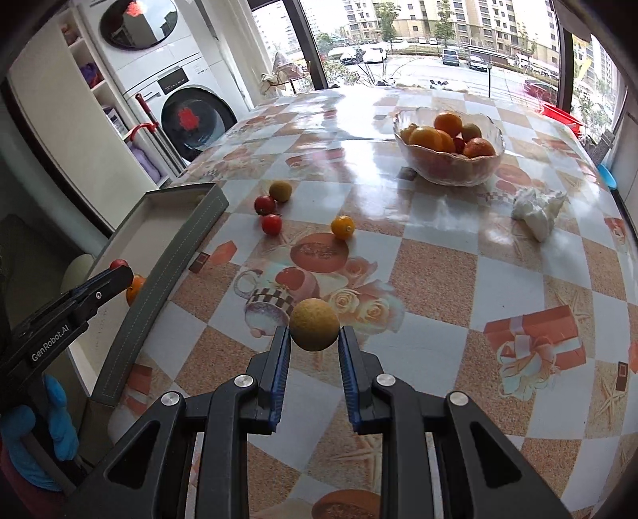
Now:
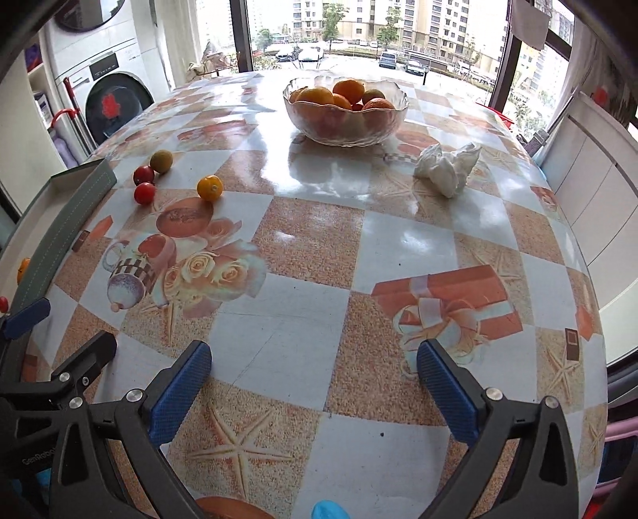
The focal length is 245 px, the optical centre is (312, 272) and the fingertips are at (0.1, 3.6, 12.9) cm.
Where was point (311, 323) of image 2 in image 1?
[439, 355]
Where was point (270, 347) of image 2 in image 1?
[408, 373]
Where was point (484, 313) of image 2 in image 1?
[559, 348]
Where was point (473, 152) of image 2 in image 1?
[560, 197]
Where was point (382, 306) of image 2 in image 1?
[490, 342]
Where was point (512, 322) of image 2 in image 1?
[579, 355]
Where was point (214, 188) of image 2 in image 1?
[348, 229]
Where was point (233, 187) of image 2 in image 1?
[363, 226]
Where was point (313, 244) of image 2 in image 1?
[440, 287]
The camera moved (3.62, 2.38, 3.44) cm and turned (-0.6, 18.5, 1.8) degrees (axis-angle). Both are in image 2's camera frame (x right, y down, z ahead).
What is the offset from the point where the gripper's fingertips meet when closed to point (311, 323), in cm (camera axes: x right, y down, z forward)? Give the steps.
In image 1: (439, 355)
Lens distortion: too large to triangulate
Depth by eye ≈ 12.1 cm
Right of the camera = (x − centre x) × depth ÷ focal length = (311 − 312) × 12.1 ÷ 245 = 0.0 cm
Down from the camera = (y − centre y) × depth ÷ focal length = (323 − 272) × 12.1 ÷ 245 = 2.5 cm
Offset = (right, down, depth) − fingertips = (0.0, 2.5, 12.1) − (0.1, 3.6, 12.9) = (-0.1, -1.1, -0.8) cm
Between the fingers? maybe
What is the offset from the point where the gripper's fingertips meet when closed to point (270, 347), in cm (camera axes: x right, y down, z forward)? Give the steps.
In image 1: (408, 373)
Lens distortion: too large to triangulate
Depth by eye ≈ 11.5 cm
Right of the camera ≈ -2.1 cm
Down from the camera ≈ 3.6 cm
Offset = (right, down, depth) − fingertips = (-2.1, 3.6, 11.5) − (0.1, 3.6, 12.9) = (-2.2, 0.0, -1.4) cm
Between the fingers? maybe
